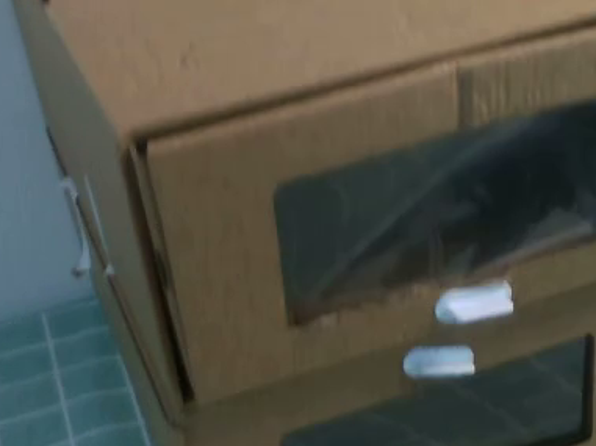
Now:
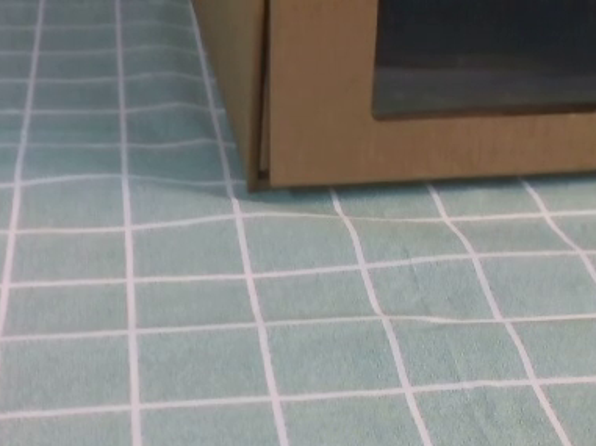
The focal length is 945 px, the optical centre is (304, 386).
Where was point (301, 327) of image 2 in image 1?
out of view
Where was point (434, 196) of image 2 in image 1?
out of view
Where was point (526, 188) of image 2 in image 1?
out of view
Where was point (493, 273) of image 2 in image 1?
out of view
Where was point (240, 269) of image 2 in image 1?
out of view
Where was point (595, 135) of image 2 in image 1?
out of view
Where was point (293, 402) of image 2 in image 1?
out of view
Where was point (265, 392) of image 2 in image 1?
out of view
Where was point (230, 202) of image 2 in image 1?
out of view
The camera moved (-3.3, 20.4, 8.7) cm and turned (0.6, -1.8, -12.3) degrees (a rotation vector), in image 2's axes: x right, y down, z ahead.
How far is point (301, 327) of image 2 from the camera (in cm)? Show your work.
Same point in image 1: out of view, so can't triangulate
Depth by eye ≈ 35.7 cm
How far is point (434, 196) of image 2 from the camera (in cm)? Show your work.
Same point in image 1: out of view, so can't triangulate
Depth by eye ≈ 44.2 cm
